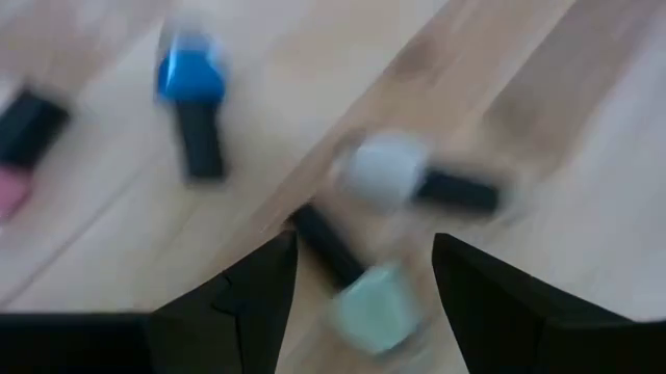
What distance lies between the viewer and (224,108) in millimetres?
136

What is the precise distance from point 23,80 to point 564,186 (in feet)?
0.73

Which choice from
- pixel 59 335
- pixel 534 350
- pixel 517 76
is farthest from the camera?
pixel 517 76

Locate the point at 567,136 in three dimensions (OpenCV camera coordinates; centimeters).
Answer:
(9.6, -2.2, 13.7)

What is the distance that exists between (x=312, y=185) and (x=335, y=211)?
0.01 metres

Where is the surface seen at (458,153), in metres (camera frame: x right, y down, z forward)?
(0.050, -0.015, 0.135)

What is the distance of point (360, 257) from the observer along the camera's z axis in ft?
0.41

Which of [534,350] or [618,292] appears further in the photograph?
[618,292]

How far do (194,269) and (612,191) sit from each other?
0.17 metres

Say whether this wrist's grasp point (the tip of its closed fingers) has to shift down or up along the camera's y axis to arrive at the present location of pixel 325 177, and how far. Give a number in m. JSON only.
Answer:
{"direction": "up", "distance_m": 0.023}

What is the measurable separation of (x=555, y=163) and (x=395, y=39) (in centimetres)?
8.3

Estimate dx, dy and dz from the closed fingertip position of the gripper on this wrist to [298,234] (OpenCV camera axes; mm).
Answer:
(-24, -2, 15)

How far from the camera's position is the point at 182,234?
0.412 feet

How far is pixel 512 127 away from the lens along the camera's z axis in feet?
0.45

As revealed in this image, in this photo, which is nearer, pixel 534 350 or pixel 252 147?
pixel 534 350

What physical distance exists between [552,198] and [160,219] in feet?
0.50

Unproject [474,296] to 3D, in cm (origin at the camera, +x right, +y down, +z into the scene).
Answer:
(3.3, 2.5, 8.0)

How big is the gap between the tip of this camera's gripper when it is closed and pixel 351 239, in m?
0.02

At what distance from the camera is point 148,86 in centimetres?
13.7

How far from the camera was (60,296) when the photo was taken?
0.394ft

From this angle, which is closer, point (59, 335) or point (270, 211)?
point (59, 335)

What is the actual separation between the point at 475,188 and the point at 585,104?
67 mm

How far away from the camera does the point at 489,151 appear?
0.443ft

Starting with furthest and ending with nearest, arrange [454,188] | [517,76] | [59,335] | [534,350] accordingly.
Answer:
[517,76] → [454,188] → [534,350] → [59,335]

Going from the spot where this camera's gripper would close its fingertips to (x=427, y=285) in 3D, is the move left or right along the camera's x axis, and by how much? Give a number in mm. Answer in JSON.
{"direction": "right", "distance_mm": 24}

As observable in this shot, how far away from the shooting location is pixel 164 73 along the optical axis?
0.12 meters

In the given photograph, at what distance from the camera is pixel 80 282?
0.398 feet
